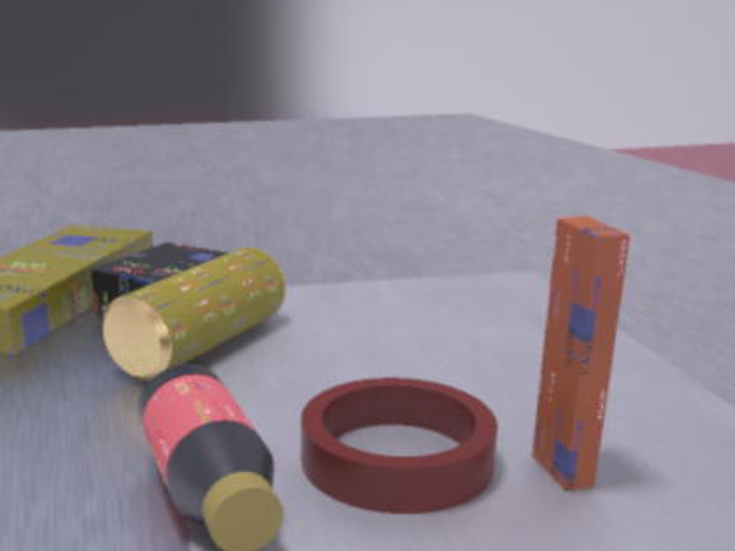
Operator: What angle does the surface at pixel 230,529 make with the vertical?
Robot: 0°
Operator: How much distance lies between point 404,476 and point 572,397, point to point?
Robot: 3.3 in
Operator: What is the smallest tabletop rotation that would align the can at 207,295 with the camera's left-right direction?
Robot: 63°
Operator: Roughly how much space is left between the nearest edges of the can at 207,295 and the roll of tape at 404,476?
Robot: 4.1 in
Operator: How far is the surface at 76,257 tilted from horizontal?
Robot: 0°
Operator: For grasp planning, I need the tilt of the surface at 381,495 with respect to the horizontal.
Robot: 90°
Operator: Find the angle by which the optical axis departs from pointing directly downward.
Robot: 73°
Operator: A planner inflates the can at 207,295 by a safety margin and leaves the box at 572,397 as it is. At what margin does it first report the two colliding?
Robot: 8.3 in
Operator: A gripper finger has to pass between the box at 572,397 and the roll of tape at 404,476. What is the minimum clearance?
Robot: 0.8 in
